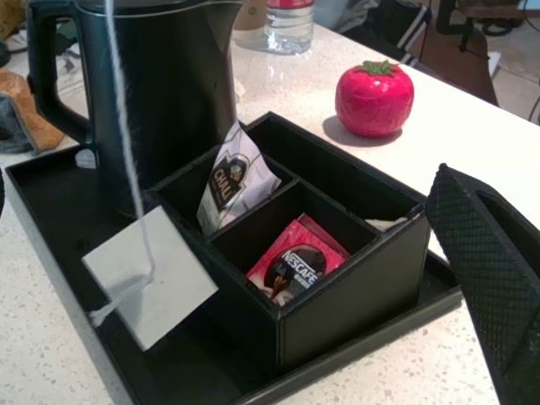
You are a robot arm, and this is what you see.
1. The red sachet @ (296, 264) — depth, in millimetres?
391 millimeters
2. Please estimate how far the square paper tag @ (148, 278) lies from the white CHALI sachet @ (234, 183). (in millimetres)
101 millimeters
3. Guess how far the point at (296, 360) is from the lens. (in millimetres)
361 millimeters
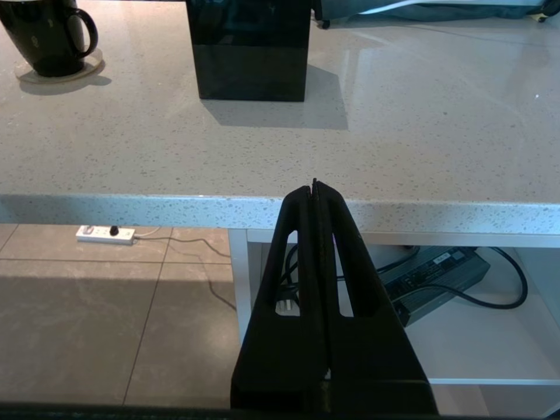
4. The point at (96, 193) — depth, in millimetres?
327 millimeters
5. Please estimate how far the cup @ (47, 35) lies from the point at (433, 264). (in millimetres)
700 millimeters
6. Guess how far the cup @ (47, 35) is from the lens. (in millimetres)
461 millimeters
